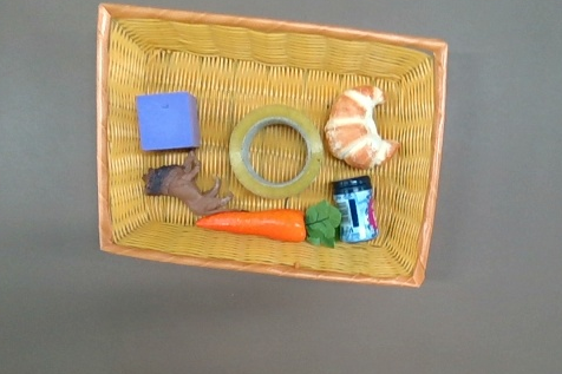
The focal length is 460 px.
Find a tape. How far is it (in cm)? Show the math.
Position in the image: (266, 116)
Endpoints: (229, 151), (322, 151)
Apparent size = 322 - 229 = 93 px
Actual size ≈ 11.4 cm
Depth = focal length × actual size / apparent size = 460 × 11.4 / 93 = 56.4 cm
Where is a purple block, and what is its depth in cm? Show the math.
Position in the image: (168, 116)
Endpoints: (139, 123), (198, 118)
Apparent size = √((198 - 139)² + (123 - 118)²) = 59 px
Actual size ≈ 6.6 cm
Depth = focal length × actual size / apparent size = 460 × 6.6 / 59 = 51.5 cm
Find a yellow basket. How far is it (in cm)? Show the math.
Position in the image: (242, 65)
Endpoints: (99, 129), (439, 164)
Apparent size = √((439 - 99)² + (164 - 129)²) = 342 px
Actual size ≈ 39.4 cm
Depth = focal length × actual size / apparent size = 460 × 39.4 / 342 = 53.0 cm
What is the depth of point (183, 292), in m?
0.617
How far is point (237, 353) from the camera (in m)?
0.627
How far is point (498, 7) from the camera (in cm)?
56.3
